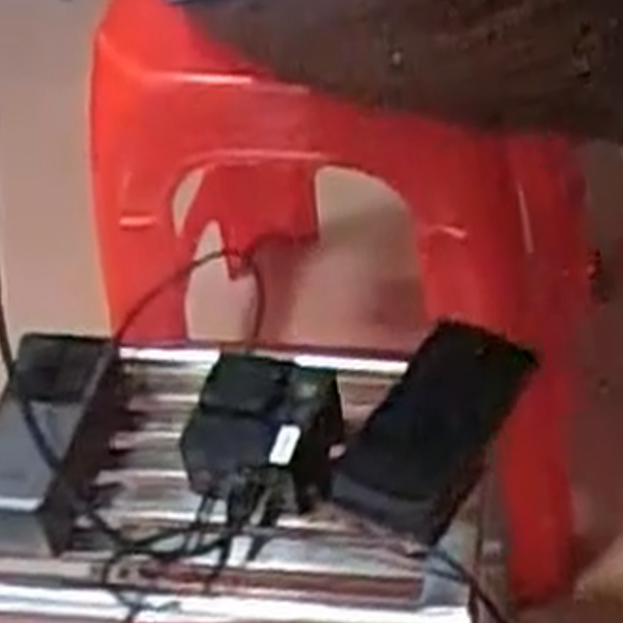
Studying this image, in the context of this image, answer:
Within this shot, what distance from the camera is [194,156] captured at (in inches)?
39.65

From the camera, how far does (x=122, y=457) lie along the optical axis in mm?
919

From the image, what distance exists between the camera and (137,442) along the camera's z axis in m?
0.926

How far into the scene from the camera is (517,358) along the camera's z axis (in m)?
0.909

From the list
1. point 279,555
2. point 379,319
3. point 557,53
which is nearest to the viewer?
point 279,555

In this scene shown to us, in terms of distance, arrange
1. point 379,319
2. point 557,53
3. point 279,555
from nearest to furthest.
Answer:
1. point 279,555
2. point 557,53
3. point 379,319

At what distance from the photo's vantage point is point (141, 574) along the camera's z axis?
33.87 inches

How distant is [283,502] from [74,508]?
0.389 ft

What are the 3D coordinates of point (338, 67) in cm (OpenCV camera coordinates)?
(1.6, -15.3, 94.4)

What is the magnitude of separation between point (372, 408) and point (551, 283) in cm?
39.0

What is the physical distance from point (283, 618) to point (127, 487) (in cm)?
12.8

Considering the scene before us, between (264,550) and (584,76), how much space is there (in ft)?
1.245

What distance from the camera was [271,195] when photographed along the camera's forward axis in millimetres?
1072

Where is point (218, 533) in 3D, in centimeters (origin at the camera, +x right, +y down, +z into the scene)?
(-5.2, 12.5, 87.0)

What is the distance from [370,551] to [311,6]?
322 mm

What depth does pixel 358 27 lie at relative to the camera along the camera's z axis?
0.919m

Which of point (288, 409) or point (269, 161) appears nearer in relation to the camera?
point (288, 409)

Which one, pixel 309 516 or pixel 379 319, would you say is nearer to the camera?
pixel 309 516

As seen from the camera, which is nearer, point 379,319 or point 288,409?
point 288,409

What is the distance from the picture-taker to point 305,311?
5.144ft

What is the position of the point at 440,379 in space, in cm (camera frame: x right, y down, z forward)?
(7.9, 4.2, 93.3)

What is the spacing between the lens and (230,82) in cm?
95.4

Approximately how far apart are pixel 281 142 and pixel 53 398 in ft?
0.736
